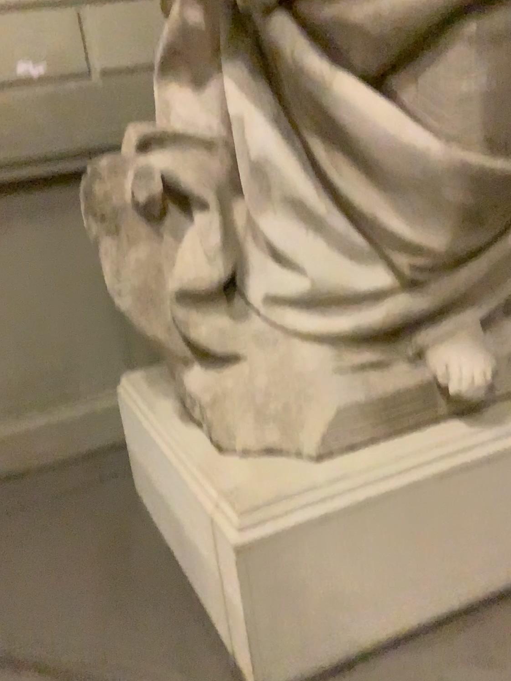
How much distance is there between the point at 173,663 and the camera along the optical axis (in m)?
1.95

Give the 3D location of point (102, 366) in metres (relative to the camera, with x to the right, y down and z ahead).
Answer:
(-0.67, 0.11, 3.20)

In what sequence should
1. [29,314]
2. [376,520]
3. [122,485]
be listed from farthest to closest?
[29,314], [122,485], [376,520]

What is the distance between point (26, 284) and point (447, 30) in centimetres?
205

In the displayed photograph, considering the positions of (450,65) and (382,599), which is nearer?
(450,65)

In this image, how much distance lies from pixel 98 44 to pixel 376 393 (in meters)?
2.17

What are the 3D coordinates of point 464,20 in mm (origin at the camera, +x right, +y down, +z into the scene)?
(416, -637, 1445)

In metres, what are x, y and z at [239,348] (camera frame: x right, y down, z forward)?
(-0.05, 0.02, 1.97)

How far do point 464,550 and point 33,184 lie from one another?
86.3 inches

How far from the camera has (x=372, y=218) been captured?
68.5 inches

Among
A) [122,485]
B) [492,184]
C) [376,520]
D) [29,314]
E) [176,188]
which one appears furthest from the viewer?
[29,314]

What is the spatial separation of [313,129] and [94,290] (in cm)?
164

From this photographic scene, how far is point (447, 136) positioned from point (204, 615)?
1.46 meters

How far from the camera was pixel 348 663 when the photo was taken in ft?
5.93

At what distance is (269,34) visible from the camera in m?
1.71

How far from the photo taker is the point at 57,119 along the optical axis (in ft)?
10.4

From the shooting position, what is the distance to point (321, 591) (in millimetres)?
1771

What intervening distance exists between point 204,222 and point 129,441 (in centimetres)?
94

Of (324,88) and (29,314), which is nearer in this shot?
(324,88)

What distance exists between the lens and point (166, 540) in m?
2.37

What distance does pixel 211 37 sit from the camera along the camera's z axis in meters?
1.97

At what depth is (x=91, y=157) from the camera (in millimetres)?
3094

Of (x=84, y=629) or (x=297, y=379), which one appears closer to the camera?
(x=297, y=379)
